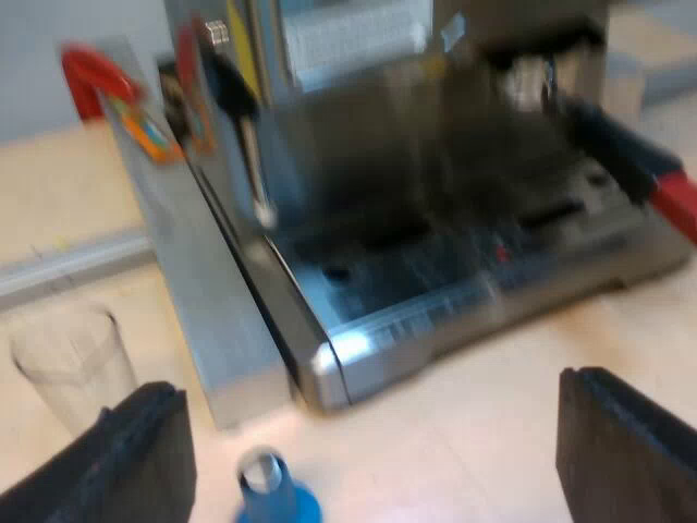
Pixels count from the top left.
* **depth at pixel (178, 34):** 45.7 cm
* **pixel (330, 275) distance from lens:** 45.3 cm
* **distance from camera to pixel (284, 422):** 43.3 cm
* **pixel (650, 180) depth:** 41.6 cm
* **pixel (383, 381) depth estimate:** 42.9 cm
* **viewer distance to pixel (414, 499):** 39.0 cm
